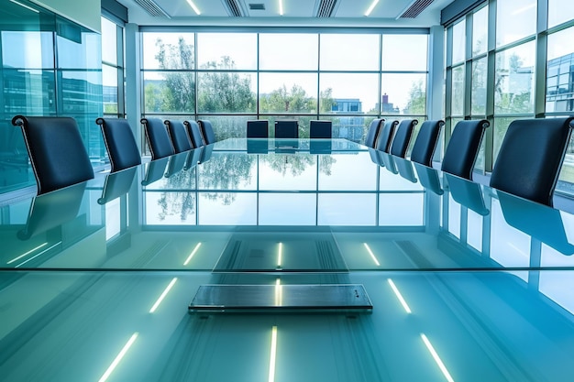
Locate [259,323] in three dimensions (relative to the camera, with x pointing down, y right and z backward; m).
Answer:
(0.14, -0.03, -0.52)

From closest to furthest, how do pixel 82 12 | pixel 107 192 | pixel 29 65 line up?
pixel 107 192 < pixel 29 65 < pixel 82 12

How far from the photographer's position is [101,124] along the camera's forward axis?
7.75 feet

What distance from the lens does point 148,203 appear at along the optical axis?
1.22m

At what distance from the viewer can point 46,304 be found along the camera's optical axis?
0.55 metres

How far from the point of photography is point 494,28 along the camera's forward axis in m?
6.83

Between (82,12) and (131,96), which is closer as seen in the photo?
(82,12)

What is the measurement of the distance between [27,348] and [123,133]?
2377 mm

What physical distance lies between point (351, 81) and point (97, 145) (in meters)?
4.60

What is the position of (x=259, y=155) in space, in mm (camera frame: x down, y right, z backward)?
(-219, -166, -2986)

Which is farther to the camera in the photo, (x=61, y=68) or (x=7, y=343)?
(x=61, y=68)

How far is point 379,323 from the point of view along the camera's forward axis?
0.51 meters

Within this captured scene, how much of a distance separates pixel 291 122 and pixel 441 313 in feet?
20.1

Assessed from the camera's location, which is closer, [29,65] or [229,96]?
[29,65]

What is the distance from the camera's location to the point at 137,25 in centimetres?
862

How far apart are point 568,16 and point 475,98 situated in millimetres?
2491

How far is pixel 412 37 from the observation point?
8789 mm

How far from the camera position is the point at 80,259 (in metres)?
0.71

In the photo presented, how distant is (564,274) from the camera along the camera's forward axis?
2.20 ft

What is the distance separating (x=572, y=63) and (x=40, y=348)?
586 centimetres

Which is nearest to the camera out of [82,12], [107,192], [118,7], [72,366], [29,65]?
[72,366]

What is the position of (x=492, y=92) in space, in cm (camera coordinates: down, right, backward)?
(-141, 293, -693)

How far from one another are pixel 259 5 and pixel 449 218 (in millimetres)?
7346
